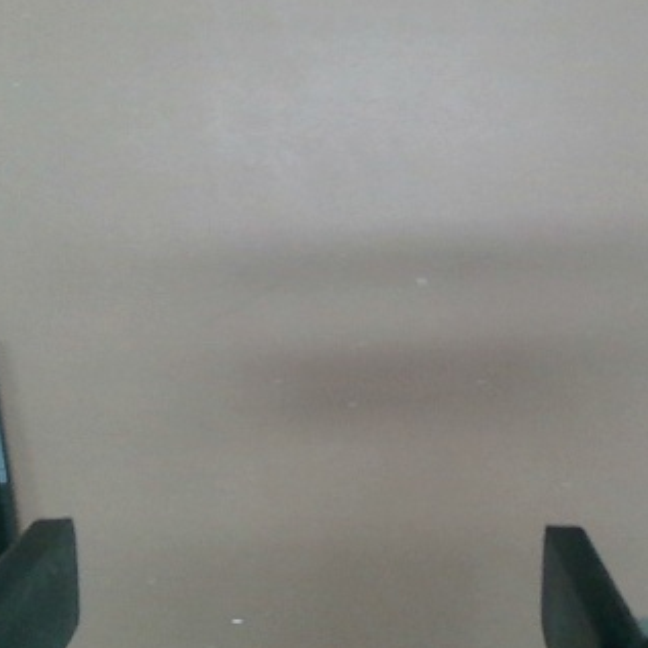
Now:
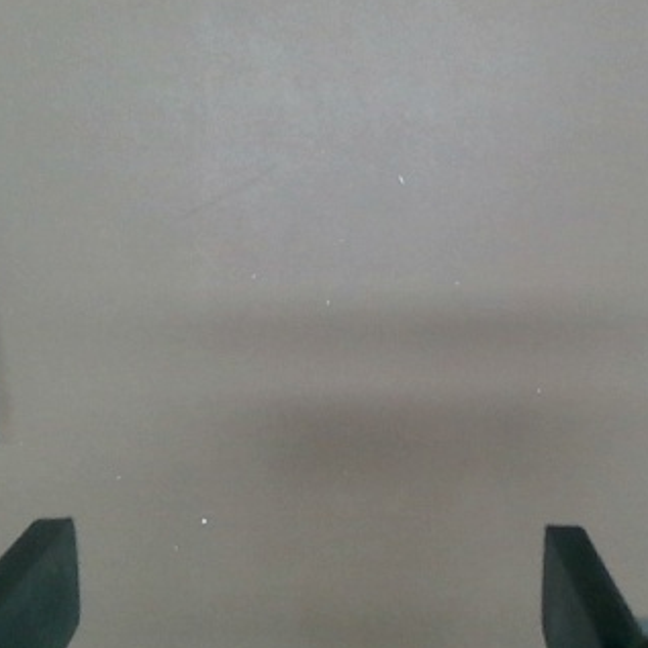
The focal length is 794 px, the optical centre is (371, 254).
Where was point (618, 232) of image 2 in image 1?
[641, 324]
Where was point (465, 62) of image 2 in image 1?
[481, 161]
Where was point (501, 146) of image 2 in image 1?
[521, 243]
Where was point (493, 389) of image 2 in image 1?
[520, 484]
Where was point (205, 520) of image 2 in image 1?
[238, 620]
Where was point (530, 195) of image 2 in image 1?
[551, 291]
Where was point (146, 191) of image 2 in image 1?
[165, 301]
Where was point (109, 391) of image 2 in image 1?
[137, 498]
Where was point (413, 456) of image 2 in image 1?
[443, 552]
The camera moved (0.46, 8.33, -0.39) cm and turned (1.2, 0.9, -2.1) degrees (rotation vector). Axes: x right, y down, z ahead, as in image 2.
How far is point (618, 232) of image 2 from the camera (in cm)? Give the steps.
Same point in image 1: (641, 324)
Lens distortion: small
Without the rotation = (641, 324) rotated by (-1.2, -0.9, 2.1) degrees = (625, 350)
Parallax in y = 350 − 232 = 118 px
Pixels from centre = 350 − 254 = 96 px
Depth = (focal length × move down − pixels from centre × move ahead) ÷ parallax = (794 × 8.33 − 96 × (-0.39)) ÷ 118 = (6614.02 − (-37.44)) ÷ 118 = 6651.46 ÷ 118 = 56.4 cm
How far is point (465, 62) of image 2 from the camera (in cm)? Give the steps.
Same point in image 1: (481, 161)
Lens distortion: small
Without the rotation = (481, 161) rotated by (-1.2, -0.9, 2.1) degrees = (471, 182)
Parallax in y = 182 − 62 = 120 px
Pixels from centre = 182 − 254 = -72 px
Depth = (focal length × move down − pixels from centre × move ahead) ÷ parallax = (794 × 8.33 − (-72) × (-0.39)) ÷ 120 = (6614.02 − 28.08) ÷ 120 = 6585.94 ÷ 120 = 54.9 cm
